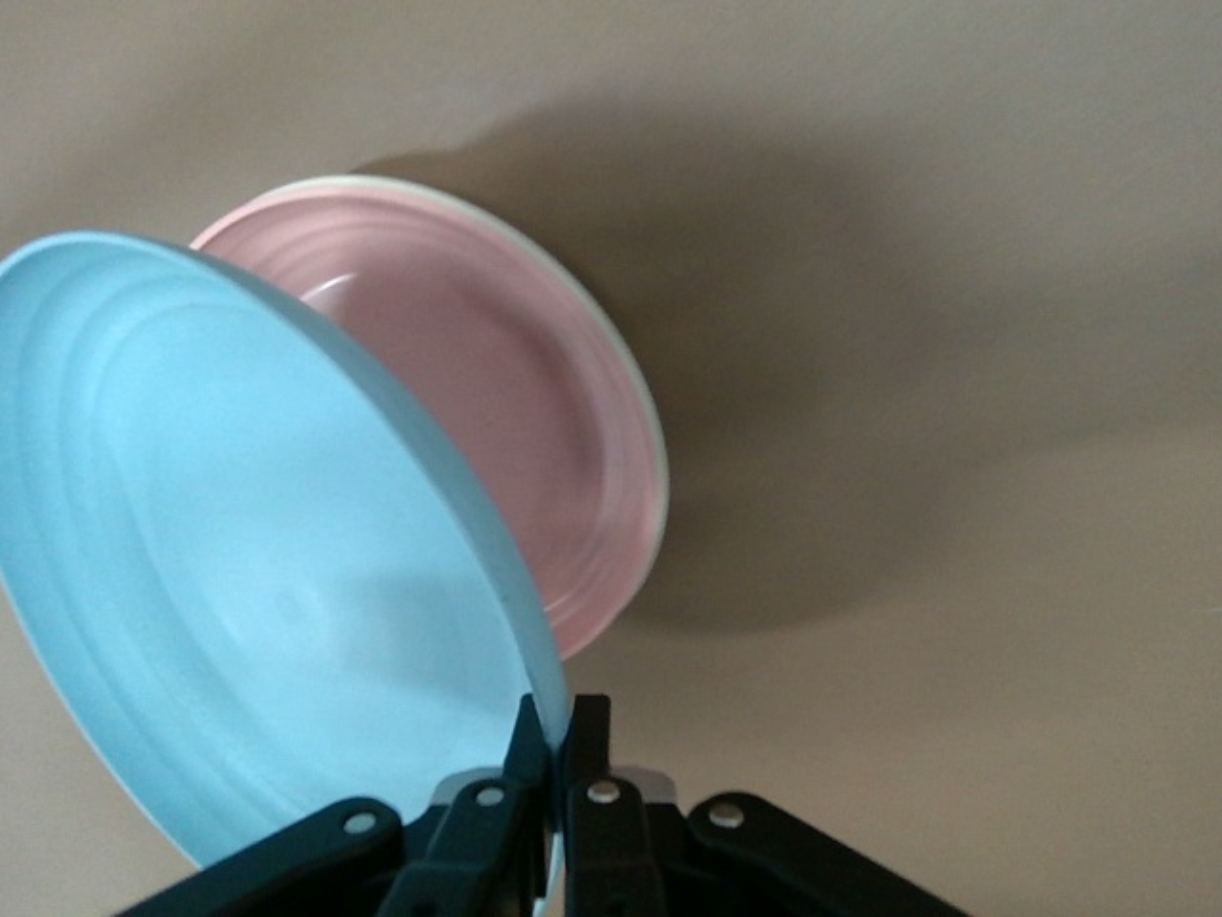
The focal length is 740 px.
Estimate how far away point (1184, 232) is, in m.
0.196
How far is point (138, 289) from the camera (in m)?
0.152
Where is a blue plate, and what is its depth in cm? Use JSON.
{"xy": [270, 583], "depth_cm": 18.9}
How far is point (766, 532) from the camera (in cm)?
27.4
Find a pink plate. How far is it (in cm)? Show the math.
Position in the image: (447, 295)
Opposite edges: (310, 179), (652, 560)
Span in the image = √((652 − 310)² + (560 − 179)²) = 512 px
Physical span ≈ 16.6 cm
Distance = focal length × physical span ÷ span in the image = 740 × 16.6 ÷ 512 = 24.0 cm
